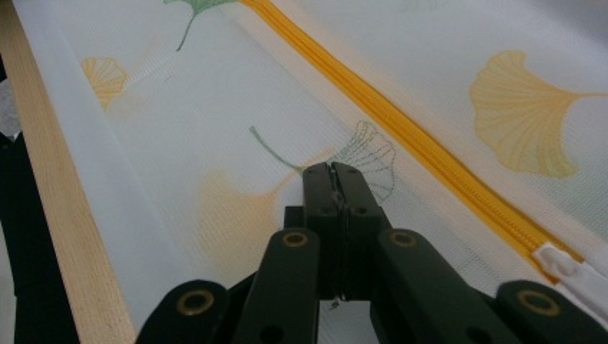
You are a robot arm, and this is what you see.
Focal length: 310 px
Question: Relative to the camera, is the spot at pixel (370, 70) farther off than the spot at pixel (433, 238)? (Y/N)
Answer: Y

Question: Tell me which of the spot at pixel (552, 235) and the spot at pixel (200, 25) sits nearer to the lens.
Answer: the spot at pixel (552, 235)

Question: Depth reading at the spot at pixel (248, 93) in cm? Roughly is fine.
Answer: 14 cm

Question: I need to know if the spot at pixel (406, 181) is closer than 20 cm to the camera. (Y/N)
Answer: Y

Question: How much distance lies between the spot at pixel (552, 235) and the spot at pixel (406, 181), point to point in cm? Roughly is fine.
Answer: 4 cm

